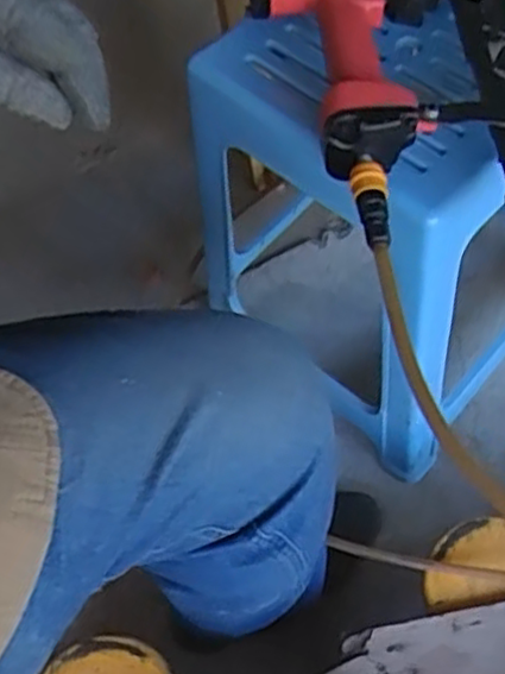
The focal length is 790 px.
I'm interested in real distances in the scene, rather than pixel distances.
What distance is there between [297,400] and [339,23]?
1.140 ft

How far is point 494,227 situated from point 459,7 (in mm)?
483

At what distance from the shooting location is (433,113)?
61.3 cm

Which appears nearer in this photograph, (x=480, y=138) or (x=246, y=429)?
(x=246, y=429)

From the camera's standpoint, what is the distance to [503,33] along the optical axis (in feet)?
2.194

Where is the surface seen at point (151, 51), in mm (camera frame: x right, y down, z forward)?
(-186, -548, 1643)

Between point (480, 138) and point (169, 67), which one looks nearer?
point (480, 138)

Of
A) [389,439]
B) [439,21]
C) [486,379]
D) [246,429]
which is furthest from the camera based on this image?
[486,379]

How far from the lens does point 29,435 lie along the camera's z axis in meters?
0.432

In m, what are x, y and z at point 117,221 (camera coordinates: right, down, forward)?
(-0.204, -0.175, 1.298)

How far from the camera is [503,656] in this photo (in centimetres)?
70.4

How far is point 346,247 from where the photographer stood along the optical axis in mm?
1166

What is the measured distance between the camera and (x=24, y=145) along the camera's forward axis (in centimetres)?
127.3

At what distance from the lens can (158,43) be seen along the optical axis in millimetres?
1627

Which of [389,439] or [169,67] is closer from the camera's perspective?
[389,439]

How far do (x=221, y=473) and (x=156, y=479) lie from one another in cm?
4.2

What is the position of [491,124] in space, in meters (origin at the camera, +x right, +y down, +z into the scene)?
(0.187, -0.164, 0.613)

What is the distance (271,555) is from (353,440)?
0.470 meters

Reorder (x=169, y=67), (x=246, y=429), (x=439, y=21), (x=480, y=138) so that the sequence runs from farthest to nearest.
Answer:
(x=169, y=67) > (x=439, y=21) > (x=480, y=138) > (x=246, y=429)

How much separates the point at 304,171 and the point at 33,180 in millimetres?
705

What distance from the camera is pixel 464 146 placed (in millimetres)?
648

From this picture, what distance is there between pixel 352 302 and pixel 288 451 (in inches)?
24.97

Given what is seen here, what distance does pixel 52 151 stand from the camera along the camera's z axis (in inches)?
50.23
